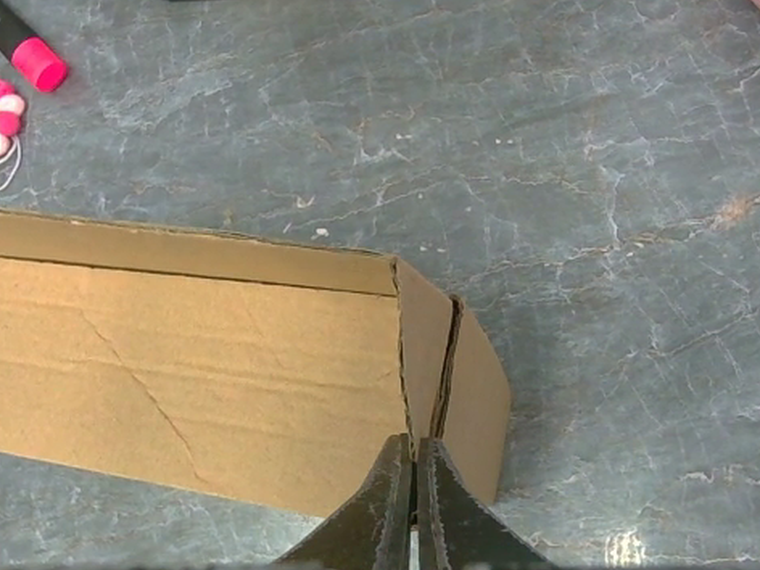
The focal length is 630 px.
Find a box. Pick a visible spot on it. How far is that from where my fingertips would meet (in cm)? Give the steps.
Where the fingertips would meet: at (415, 452), depth ≈ 14.9 cm
Box: at (198, 361), depth ≈ 17.5 cm
Forward = object depth - fingertip depth = 17.5 - 14.9 = 2.6 cm
Right of the fingertips ≈ -6.1 cm
Down from the fingertips ≈ -2.2 cm
Distance = √(forward² + right² + down²) = √(2.6² + (-6.1)² + (-2.2)²) = 7.0 cm
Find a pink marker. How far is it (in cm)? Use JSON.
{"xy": [10, 33], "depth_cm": 44.5}
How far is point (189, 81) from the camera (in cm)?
42.2
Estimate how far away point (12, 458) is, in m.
0.395
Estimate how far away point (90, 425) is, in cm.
18.0
